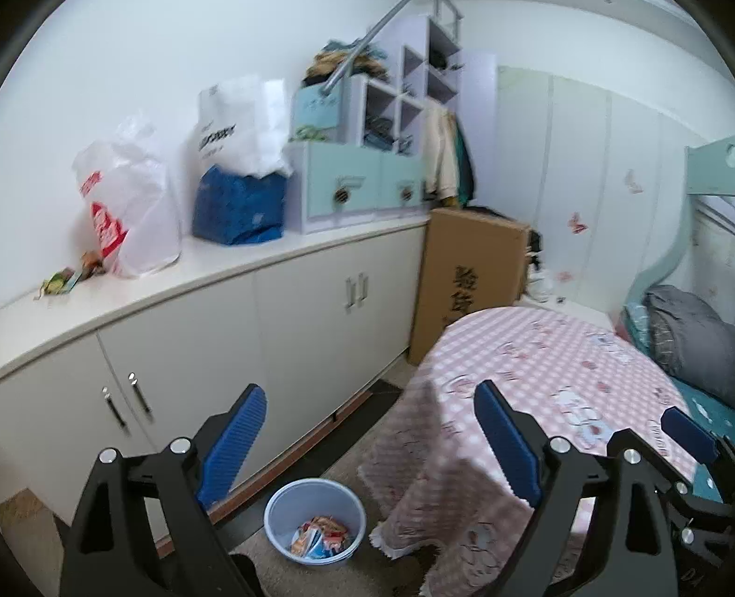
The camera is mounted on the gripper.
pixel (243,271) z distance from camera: 591 mm
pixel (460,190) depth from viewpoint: 1358 mm
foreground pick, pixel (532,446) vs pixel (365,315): Pixel (532,446)
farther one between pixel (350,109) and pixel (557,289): Pixel (557,289)
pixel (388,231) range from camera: 1040 mm
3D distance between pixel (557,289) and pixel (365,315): 1346 mm
